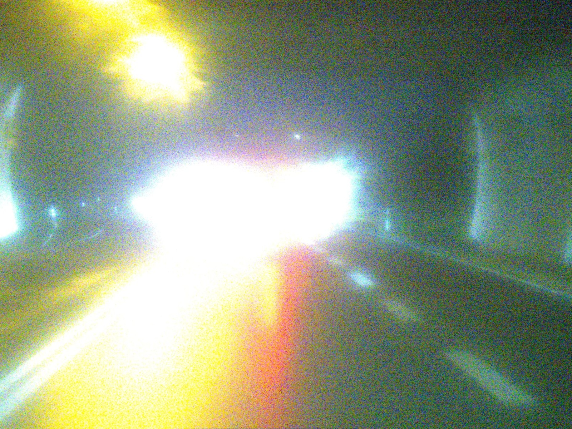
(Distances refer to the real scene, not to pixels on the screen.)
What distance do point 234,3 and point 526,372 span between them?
12.5 metres

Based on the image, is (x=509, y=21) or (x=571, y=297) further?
(x=509, y=21)

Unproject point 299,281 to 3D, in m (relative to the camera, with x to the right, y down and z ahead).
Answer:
(0.31, 1.54, 28.50)

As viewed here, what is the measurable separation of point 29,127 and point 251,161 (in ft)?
31.7

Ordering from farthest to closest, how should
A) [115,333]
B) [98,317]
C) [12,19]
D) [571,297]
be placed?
[12,19], [571,297], [98,317], [115,333]

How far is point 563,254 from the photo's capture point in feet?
86.8

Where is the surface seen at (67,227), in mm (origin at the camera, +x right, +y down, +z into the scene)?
(-9839, 604, 55066)

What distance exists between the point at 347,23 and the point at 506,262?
6.46 m

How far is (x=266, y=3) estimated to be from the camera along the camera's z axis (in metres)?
22.0

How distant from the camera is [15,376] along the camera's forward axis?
10.0 m

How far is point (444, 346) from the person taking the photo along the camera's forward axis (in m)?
12.5

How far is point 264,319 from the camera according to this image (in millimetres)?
28467

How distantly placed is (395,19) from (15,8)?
287 inches

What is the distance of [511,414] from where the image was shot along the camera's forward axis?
28.4 ft

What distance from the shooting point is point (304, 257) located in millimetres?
28693

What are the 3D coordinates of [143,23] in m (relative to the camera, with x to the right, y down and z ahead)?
(-2.78, -3.70, 23.84)

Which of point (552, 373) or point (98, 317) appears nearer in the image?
point (552, 373)

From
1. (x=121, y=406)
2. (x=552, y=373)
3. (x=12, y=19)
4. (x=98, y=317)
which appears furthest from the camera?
(x=12, y=19)

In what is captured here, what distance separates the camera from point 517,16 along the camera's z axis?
22321mm

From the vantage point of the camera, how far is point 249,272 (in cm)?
2848

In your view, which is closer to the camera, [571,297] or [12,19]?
[571,297]

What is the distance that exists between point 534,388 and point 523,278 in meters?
13.2

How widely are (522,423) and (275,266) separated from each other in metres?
20.1
